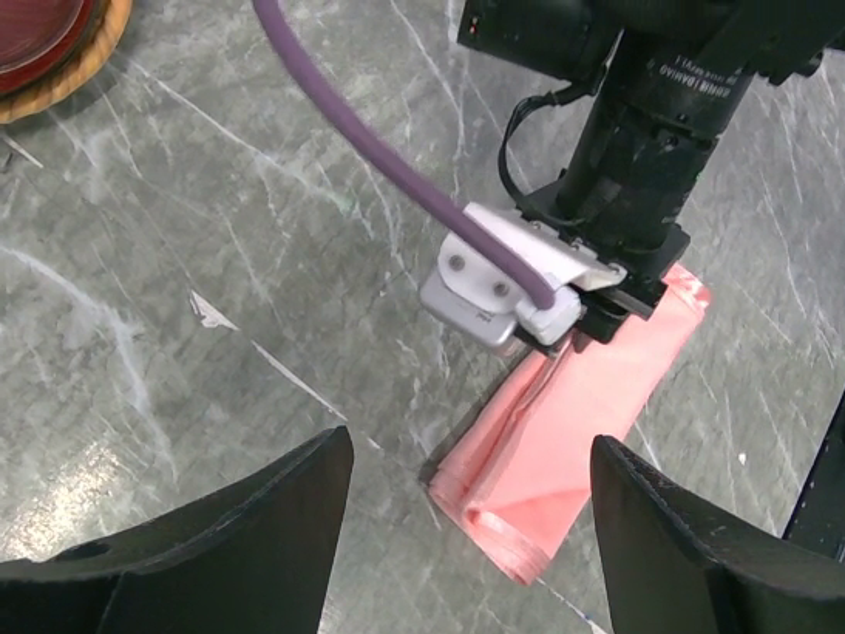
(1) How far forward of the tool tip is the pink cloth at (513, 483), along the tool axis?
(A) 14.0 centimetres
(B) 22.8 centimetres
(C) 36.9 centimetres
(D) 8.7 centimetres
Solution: (D)
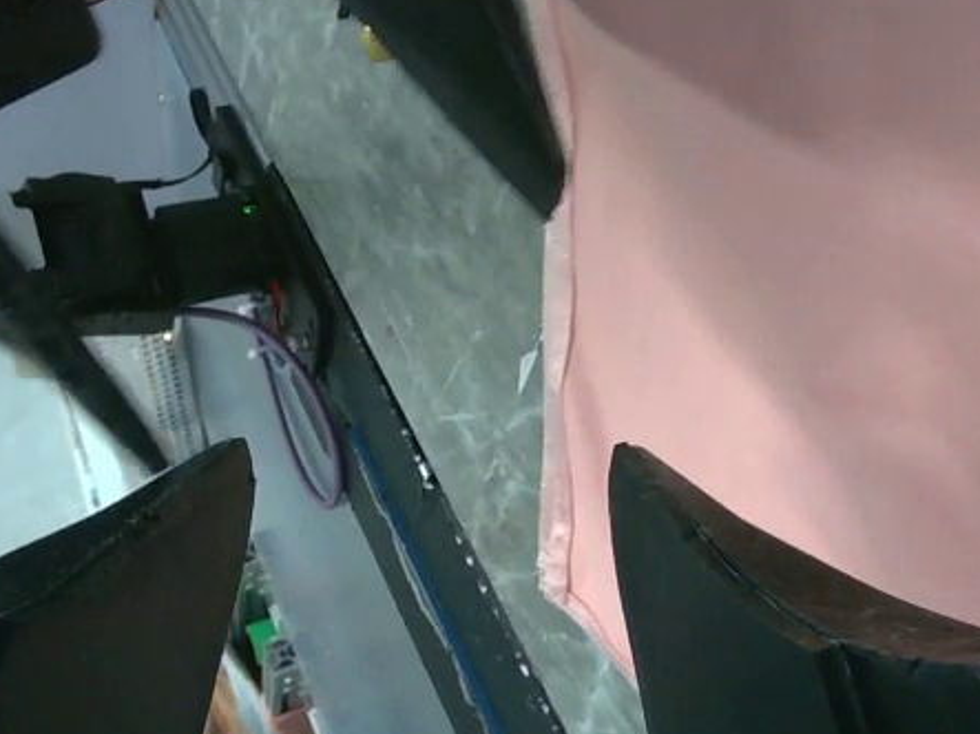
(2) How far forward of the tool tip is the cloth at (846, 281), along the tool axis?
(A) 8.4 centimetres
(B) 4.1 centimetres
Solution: (B)
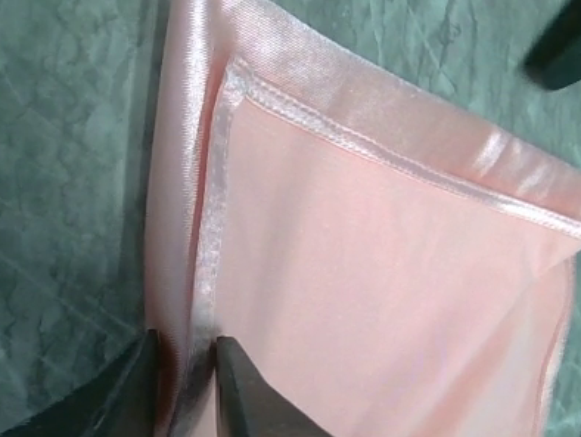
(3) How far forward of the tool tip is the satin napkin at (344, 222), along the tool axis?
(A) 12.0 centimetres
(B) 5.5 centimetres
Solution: (B)
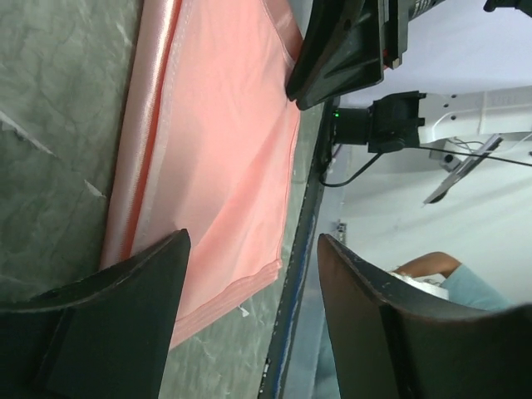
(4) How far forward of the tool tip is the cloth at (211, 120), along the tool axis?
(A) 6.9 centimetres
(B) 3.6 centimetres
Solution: (A)
